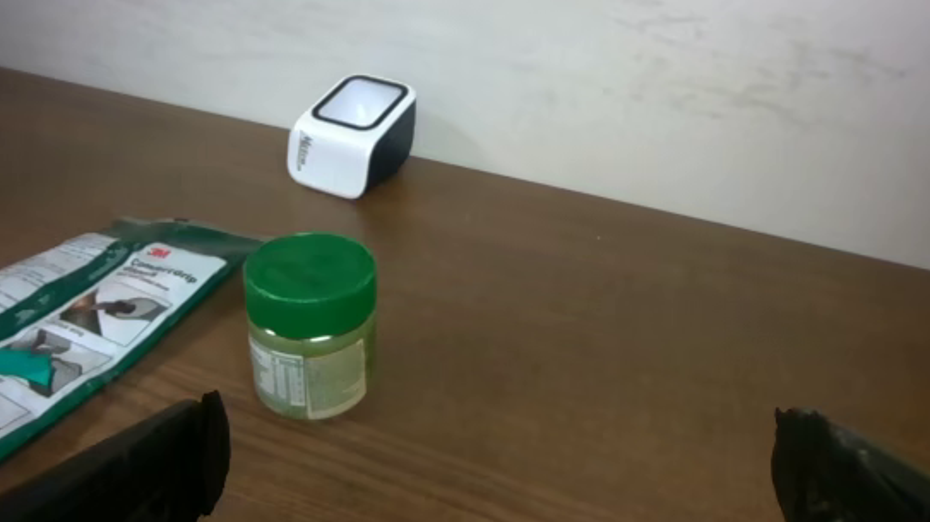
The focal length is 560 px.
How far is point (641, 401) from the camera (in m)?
0.35
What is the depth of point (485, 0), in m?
0.55
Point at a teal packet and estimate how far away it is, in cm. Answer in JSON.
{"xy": [53, 322], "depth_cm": 31.7}
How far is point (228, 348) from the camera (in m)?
0.34
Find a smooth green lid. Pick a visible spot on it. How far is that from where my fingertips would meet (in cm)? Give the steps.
Where the fingertips would meet: pixel (487, 436), depth ≈ 9.5 cm
Smooth green lid: pixel (309, 271), depth ≈ 28.0 cm
Forward = object depth - fingertip depth = 28.0 - 9.5 = 18.5 cm
Right of the fingertips ≈ -9.0 cm
Down from the fingertips ≈ -1.5 cm
Total distance = sqrt(forward^2 + right^2 + down^2) = sqrt(18.5^2 + (-9.0)^2 + (-1.5)^2) = 20.6 cm
